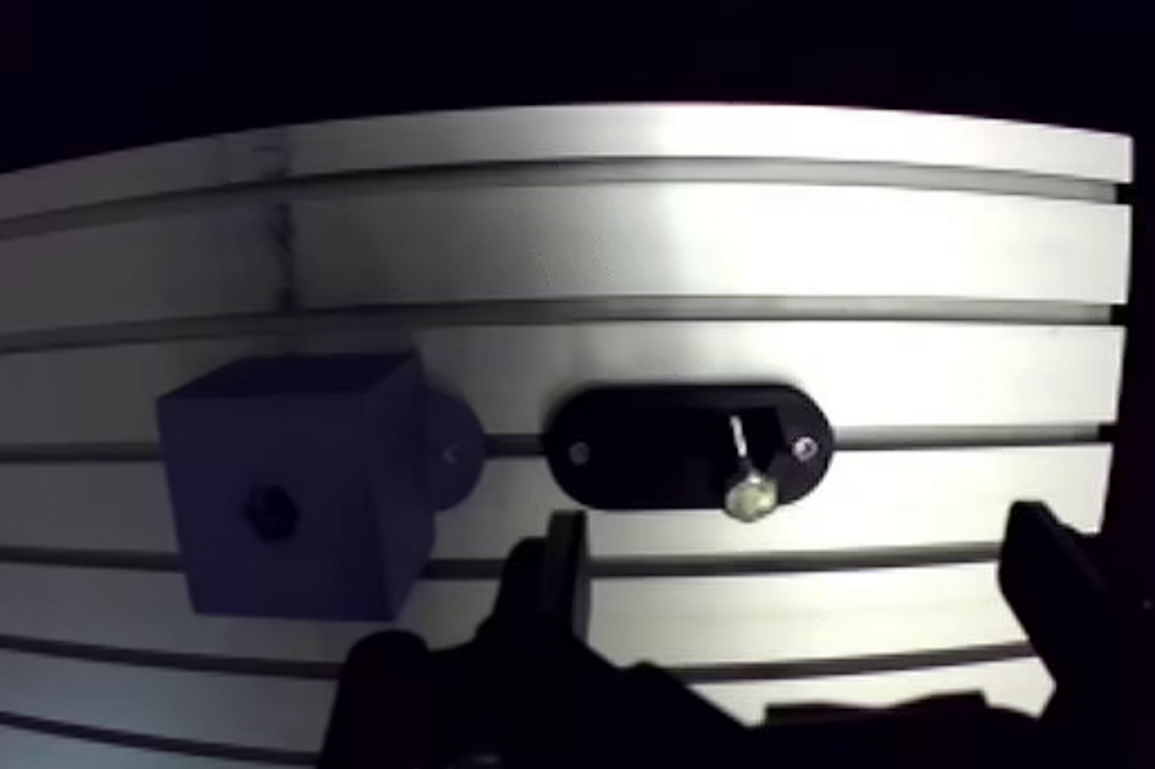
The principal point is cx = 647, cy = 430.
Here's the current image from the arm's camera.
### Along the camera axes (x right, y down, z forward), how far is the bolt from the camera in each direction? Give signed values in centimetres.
3.1, 1.9, 26.8

